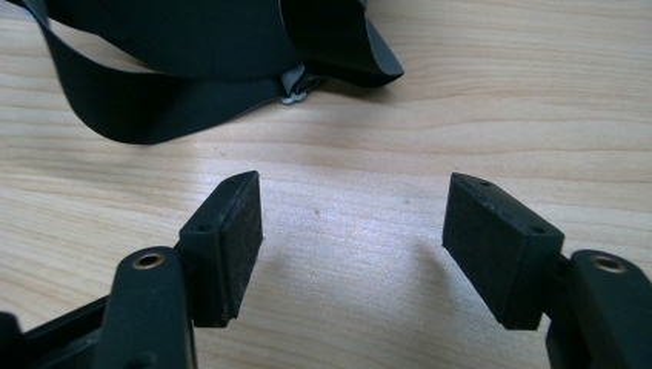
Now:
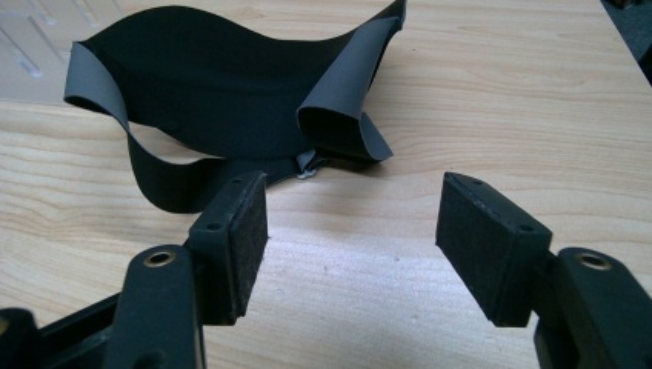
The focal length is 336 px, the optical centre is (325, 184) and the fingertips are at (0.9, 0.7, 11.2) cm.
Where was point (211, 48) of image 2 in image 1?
out of view
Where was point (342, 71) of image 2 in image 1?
out of view
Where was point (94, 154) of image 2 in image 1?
[25, 74]
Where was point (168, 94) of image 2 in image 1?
out of view
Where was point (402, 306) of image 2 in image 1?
[414, 259]
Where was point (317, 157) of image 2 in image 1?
[307, 74]
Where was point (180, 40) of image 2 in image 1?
out of view
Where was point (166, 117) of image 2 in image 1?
[112, 21]
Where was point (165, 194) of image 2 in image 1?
[112, 122]
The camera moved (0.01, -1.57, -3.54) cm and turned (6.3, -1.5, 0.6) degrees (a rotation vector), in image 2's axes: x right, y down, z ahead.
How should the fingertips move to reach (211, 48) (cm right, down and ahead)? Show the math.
Same point in image 1: out of view, so can't triangulate
Estimated depth: about 22.8 cm
Right of the camera = (x - centre x) * depth / focal length = (211 - 325) * 22.8 / 336 = -7.7 cm
Down from the camera = (y - centre y) * depth / focal length = (48 - 184) * 22.8 / 336 = -9.2 cm
From the fingertips = (right, down, depth) - fingertips = (-7.7, -9.2, 22.8) - (0.9, 0.7, 11.2) = (-8.6, -9.9, 11.6) cm
Is that point where the fingertips would close? no
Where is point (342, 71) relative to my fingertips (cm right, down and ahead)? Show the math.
Same point in image 1: out of view, so can't triangulate
Estimated depth: about 14.2 cm
Right of the camera = (x - centre x) * depth / focal length = (342 - 325) * 14.2 / 336 = 0.7 cm
Down from the camera = (y - centre y) * depth / focal length = (71 - 184) * 14.2 / 336 = -4.8 cm
From the fingertips = (right, down, depth) - fingertips = (0.7, -4.8, 14.2) - (0.9, 0.7, 11.2) = (-0.2, -5.5, 3.0) cm
Is that point where the fingertips would close? no
